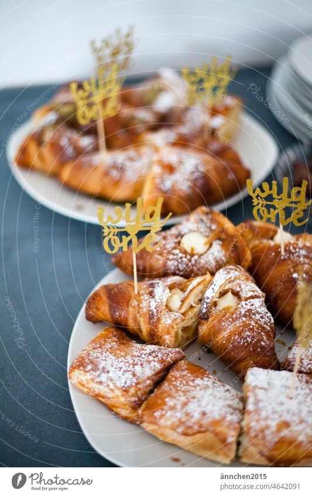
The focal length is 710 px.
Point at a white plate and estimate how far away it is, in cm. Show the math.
Position in the image: (86, 207)
Edge pixels: (23, 188), (278, 153)
Size in pixels = √((278 − 23)² + (188 − 153)²) = 257 px
True size ≈ 28.7 cm
Depth = focal length × true size / size in pixels = 710 × 28.7 / 257 = 79.3 cm
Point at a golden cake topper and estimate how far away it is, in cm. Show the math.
Position in the image: (132, 229)
Edge pixels: (103, 246), (171, 214)
Size in pixels = √((171 − 103)² + (246 − 214)²) = 75 px
True size ≈ 6.2 cm
Depth = focal length × true size / size in pixels = 710 × 6.2 / 75 = 58.7 cm
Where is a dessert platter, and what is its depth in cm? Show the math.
Position in the image: (143, 151)
Edge pixels: (9, 158), (276, 146)
Size in pixels = √((276 − 9)² + (158 − 146)²) = 267 px
True size ≈ 30.1 cm
Depth = focal length × true size / size in pixels = 710 × 30.1 / 267 = 80.0 cm
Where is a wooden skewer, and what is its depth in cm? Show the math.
Position in the image: (100, 131)
Edge pixels: (98, 102), (102, 153)
Size in pixels = √((102 − 98)² + (153 − 102)²) = 51 px
True size ≈ 5.6 cm
Depth = focal length × true size / size in pixels = 710 × 5.6 / 51 = 78.0 cm
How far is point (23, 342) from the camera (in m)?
0.638
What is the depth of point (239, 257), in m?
0.634
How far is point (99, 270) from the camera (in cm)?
70.3
